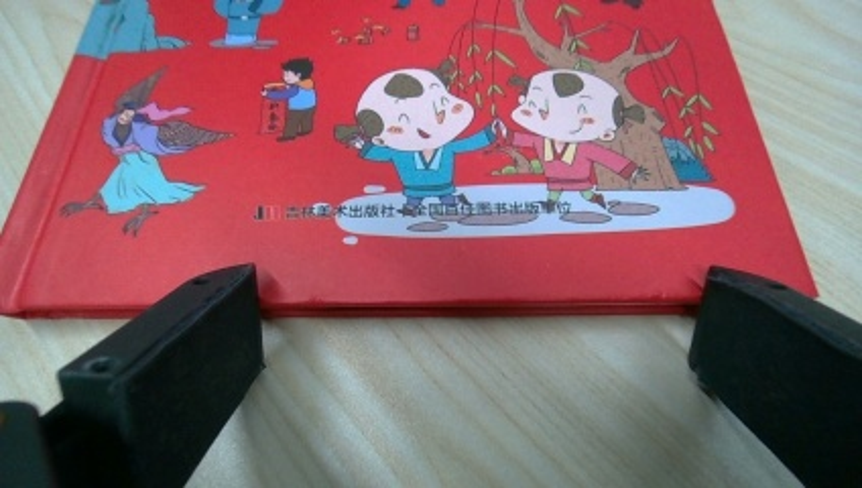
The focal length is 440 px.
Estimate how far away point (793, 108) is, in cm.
12.6
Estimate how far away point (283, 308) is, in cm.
8.8
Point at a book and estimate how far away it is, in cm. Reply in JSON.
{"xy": [476, 157], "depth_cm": 10.0}
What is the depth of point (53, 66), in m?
0.132
